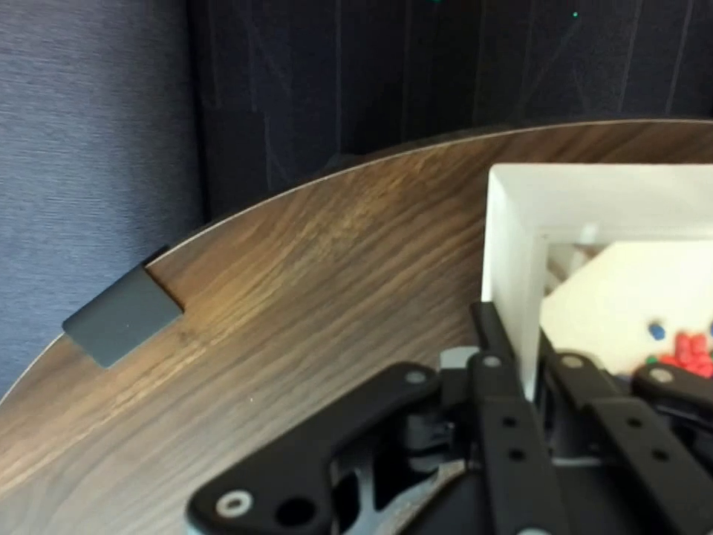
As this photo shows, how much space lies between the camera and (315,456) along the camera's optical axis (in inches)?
3.74

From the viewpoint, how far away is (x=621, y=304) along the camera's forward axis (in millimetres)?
202

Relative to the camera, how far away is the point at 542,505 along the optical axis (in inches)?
2.84

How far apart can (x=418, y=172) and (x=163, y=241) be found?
976 millimetres

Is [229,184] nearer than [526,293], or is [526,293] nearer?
[526,293]

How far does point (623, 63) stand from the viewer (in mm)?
1150

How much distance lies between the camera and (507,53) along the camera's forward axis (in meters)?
1.17

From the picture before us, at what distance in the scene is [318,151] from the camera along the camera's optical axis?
1.29 m

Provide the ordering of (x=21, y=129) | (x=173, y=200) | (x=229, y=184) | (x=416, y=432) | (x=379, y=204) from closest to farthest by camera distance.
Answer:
1. (x=416, y=432)
2. (x=379, y=204)
3. (x=21, y=129)
4. (x=173, y=200)
5. (x=229, y=184)

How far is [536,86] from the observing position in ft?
3.89

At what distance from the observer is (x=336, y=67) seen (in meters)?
1.21

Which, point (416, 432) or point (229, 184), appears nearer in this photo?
point (416, 432)

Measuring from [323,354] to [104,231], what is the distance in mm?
860

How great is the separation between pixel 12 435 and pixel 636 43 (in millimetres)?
1277

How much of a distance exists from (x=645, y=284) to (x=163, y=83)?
103.4cm

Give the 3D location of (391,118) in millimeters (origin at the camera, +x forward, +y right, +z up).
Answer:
(1242, 82, 339)

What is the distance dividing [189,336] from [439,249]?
0.417 feet

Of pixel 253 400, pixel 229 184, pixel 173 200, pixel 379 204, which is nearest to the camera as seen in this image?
pixel 379 204

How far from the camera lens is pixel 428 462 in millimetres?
122

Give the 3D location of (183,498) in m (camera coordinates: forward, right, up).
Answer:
(0.315, -0.096, -0.130)

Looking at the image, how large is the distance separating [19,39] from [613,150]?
0.94 m

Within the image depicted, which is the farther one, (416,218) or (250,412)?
(250,412)

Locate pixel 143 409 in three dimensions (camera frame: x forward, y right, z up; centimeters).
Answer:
(29.2, -10.9, -7.3)
